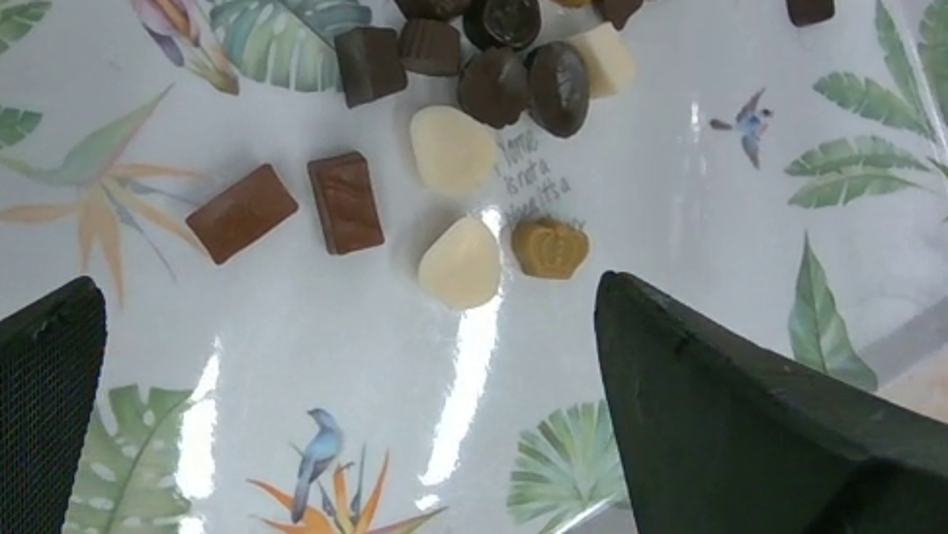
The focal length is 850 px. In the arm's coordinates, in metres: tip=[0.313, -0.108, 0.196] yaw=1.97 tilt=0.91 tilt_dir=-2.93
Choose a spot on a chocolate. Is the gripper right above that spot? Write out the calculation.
Chocolate: at (229, 223)
Spot straight below the gripper: (246, 246)
Offset right in the picture: about -0.006 m
Offset up in the picture: about 0.008 m
Picture right, in the arm's axes = (cos(yaw), sin(yaw)) = (cos(1.97), sin(1.97)) = (-0.389, 0.921)
Picture up, in the arm's axes = (-sin(yaw), cos(yaw)) = (-0.921, -0.389)
Move = offset right * picture right + offset up * picture up = -0.006 * (-0.389, 0.921) + 0.008 * (-0.921, -0.389) = (-0.005, -0.009) m
New position = tip + move = (0.313, -0.108) + (-0.005, -0.009) = (0.308, -0.117) m
Length of the move = sqrt((-0.005)^2 + (-0.009)^2) = 0.010 m
Lined up (within 0.02 m)? 0.010 < 0.02, so yes
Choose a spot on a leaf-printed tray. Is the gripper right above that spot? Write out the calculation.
Leaf-printed tray: at (350, 439)
Spot straight below the gripper: (246, 246)
Offset right in the picture: about 0.044 m
Offset up in the picture: about -0.076 m
Picture right, in the arm's axes = (cos(yaw), sin(yaw)) = (cos(1.97), sin(1.97)) = (-0.389, 0.921)
Picture up, in the arm's axes = (-sin(yaw), cos(yaw)) = (-0.921, -0.389)
Move = offset right * picture right + offset up * picture up = 0.044 * (-0.389, 0.921) + (-0.076) * (-0.921, -0.389) = (0.053, 0.070) m
New position = tip + move = (0.313, -0.108) + (0.053, 0.070) = (0.366, -0.038) m
Length of the move = sqrt(0.053^2 + 0.070^2) = 0.088 m
Lined up (within 0.02 m)? 0.088 >= 0.02, so no
